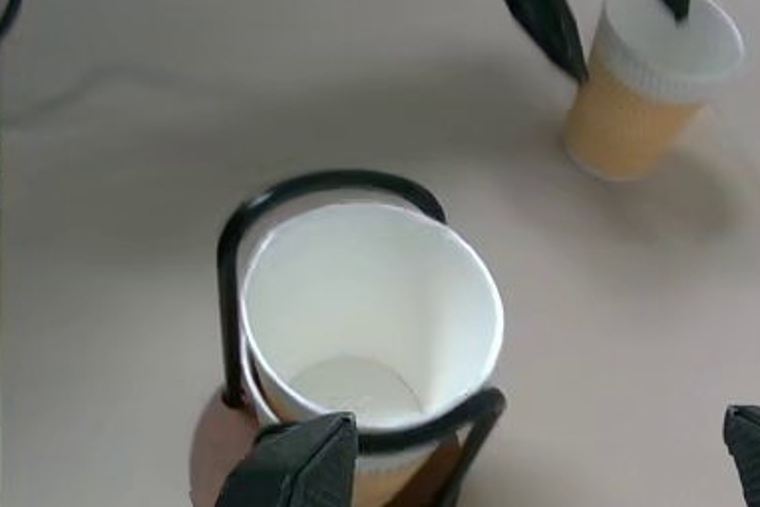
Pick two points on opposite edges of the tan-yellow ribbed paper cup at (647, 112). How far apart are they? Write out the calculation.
Physical span ~ 8.0 cm
Endpoints: (625, 179), (677, 22)
Apparent span = sqrt((677 - 625)**2 + (179 - 22)**2) = 165 px
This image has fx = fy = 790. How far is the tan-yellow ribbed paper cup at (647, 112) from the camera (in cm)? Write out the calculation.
Depth = focal length * physical span / apparent span = 790 * 8.0 / 165 = 38.3 cm
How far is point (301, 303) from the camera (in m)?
0.242
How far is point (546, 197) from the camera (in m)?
0.396
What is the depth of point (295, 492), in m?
0.077
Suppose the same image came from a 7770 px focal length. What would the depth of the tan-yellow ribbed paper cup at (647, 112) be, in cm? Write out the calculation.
Depth = focal length * physical span / apparent span = 7770 * 8.0 / 165 = 376.7 cm
